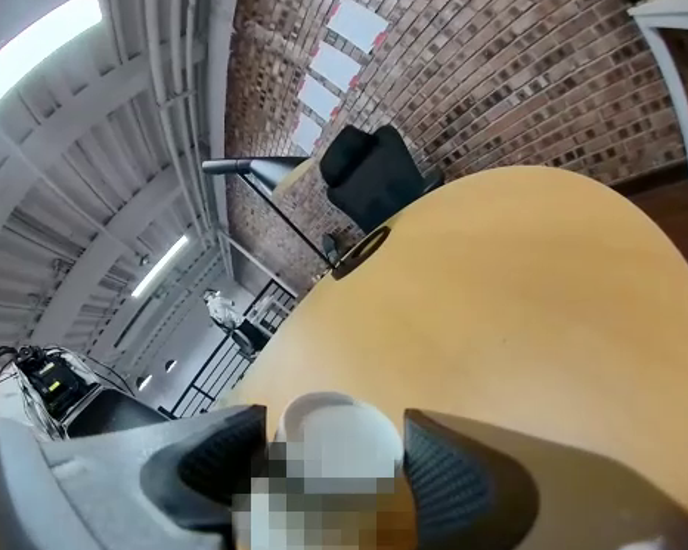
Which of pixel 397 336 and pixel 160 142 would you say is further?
pixel 160 142

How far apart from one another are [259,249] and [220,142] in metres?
2.43

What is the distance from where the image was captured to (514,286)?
0.505 ft

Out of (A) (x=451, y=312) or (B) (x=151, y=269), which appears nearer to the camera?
(A) (x=451, y=312)

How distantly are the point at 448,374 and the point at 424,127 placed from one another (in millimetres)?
1439

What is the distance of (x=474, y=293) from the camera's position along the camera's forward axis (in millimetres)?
186

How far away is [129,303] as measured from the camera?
3109 millimetres

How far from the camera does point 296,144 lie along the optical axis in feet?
5.91

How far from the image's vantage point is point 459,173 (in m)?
1.25

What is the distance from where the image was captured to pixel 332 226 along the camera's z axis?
2.48 meters

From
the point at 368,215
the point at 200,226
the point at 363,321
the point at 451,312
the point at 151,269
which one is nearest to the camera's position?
the point at 451,312

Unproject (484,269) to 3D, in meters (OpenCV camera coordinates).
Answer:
(0.135, -0.007, 0.195)

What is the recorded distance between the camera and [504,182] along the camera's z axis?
0.27 m

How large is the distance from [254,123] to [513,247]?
2.37m

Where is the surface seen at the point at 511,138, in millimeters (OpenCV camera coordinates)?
(862, -720, 921)

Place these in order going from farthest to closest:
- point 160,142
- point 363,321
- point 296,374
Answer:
point 160,142, point 296,374, point 363,321

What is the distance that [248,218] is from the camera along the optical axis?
352.0cm

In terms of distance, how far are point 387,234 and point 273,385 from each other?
0.45 metres

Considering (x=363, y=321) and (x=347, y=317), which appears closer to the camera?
(x=363, y=321)

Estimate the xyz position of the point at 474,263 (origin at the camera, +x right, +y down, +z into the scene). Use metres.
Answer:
(0.135, -0.013, 0.215)

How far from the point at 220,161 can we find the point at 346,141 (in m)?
0.70

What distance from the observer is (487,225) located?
0.24 m

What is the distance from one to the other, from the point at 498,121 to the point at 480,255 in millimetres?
1211
